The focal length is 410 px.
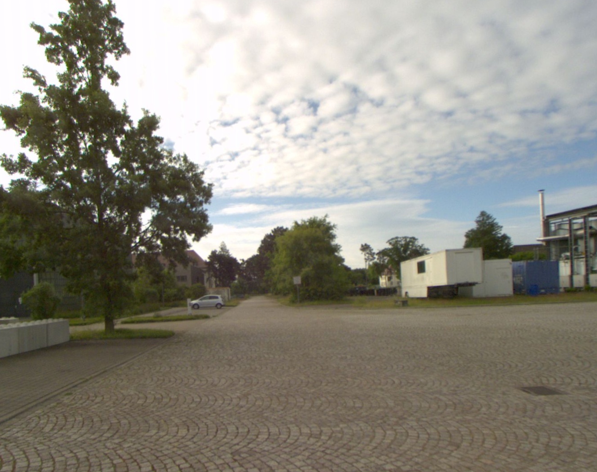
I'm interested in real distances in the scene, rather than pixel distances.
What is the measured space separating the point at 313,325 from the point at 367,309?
493 inches

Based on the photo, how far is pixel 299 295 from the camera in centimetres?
4353

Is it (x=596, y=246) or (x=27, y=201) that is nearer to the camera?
(x=27, y=201)

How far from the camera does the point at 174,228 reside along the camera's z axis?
1592cm

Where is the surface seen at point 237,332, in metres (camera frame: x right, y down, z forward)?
(-2.74, 4.14, 17.05)

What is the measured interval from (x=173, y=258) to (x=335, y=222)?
3899cm

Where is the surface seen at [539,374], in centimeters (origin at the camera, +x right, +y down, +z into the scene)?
(463, 274, 820)

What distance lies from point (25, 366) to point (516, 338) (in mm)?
13790

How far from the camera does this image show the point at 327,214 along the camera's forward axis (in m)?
51.3

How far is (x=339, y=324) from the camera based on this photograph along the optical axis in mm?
18646

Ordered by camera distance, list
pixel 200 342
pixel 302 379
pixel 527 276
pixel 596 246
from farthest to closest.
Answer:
pixel 596 246 → pixel 527 276 → pixel 200 342 → pixel 302 379

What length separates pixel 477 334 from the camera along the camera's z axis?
44.9 feet

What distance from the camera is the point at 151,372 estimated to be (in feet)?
28.1

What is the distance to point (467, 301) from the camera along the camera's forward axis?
28848mm

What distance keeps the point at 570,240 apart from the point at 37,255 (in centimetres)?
4201

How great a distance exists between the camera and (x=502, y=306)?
2585 centimetres

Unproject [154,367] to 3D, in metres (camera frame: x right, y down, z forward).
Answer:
(-3.53, 3.16, 9.24)

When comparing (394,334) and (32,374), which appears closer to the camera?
(32,374)

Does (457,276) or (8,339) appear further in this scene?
(457,276)

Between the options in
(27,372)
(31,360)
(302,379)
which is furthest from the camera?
(31,360)

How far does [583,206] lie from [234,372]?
121 feet

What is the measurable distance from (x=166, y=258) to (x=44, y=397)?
9.51 m

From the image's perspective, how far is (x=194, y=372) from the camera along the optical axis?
8.54 metres
